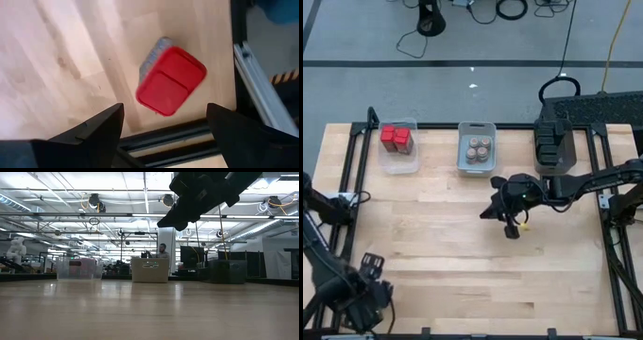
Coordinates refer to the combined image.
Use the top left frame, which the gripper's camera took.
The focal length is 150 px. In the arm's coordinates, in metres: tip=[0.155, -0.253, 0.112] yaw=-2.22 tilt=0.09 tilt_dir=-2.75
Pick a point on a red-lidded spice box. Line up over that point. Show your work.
Red-lidded spice box: at (170, 81)
Where the gripper would land: (158, 90)
Offset right in the image ≈ 0.011 m
Offset up in the image ≈ 0.008 m
Image right, in the arm's axes = (cos(yaw), sin(yaw)) = (cos(-2.22), sin(-2.22)) = (-0.605, -0.797)
Image up, in the arm's axes = (-sin(yaw), cos(yaw)) = (0.797, -0.605)
Move = offset right · image right + offset up · image up = 0.011 · (-0.605, -0.797) + 0.008 · (0.797, -0.605) = (0.000, -0.014) m
Goal = tip + move = (0.155, -0.253) + (0.000, -0.014) = (0.155, -0.267) m
Distance to move = √(0.000² + (-0.014)²) = 0.014 m
Lined up already (within 0.02 m)? 0.014 < 0.02, so yes
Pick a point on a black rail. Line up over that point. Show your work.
Black rail: at (240, 95)
Where the gripper would land: (158, 90)
Offset right in the image ≈ 0.140 m
Offset up in the image ≈ -0.048 m
Image right, in the arm's axes = (cos(yaw), sin(yaw)) = (cos(-2.22), sin(-2.22)) = (-0.605, -0.797)
Image up, in the arm's axes = (-sin(yaw), cos(yaw)) = (0.797, -0.605)
Move = offset right · image right + offset up · image up = 0.140 · (-0.605, -0.797) + (-0.048) · (0.797, -0.605) = (-0.123, -0.083) m
Goal = tip + move = (0.155, -0.253) + (-0.123, -0.083) = (0.032, -0.336) m
Distance to move = √((-0.123)² + (-0.083)²) = 0.148 m
Lined up already (within 0.02 m)? 0.148 ≥ 0.02, so no
